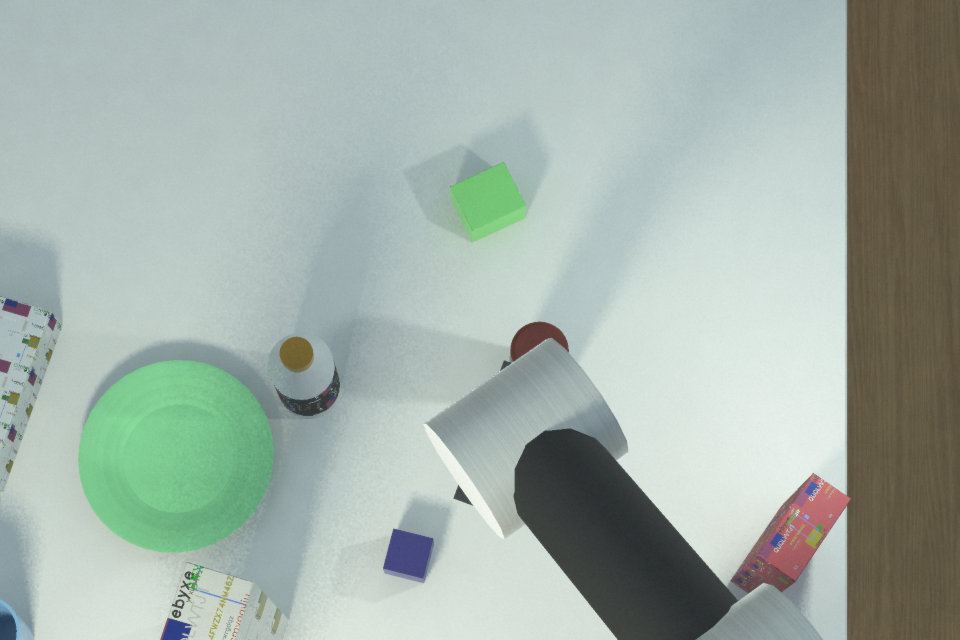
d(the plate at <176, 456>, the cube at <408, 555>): 0.8 feet
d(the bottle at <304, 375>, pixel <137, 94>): 1.3 feet
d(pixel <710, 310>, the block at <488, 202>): 0.8 feet
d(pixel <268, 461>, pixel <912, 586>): 4.0 feet
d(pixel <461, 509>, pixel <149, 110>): 1.7 feet
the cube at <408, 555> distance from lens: 6.1 feet
